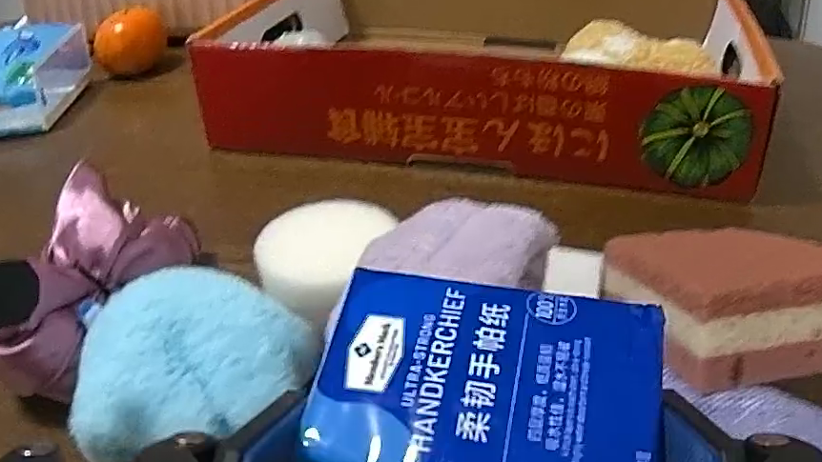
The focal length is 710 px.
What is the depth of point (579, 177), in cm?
37.6
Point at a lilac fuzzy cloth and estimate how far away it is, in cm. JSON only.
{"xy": [747, 411], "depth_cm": 18.6}
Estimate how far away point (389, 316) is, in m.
0.14
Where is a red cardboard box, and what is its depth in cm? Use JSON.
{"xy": [440, 63], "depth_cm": 35.2}
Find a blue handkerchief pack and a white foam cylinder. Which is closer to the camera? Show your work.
Blue handkerchief pack: pixel (456, 403), depth ≈ 12.7 cm
White foam cylinder: pixel (307, 252), depth ≈ 26.8 cm
Compare the depths: 12.7 < 26.8
Closer to the camera: blue handkerchief pack
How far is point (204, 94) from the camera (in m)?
0.39
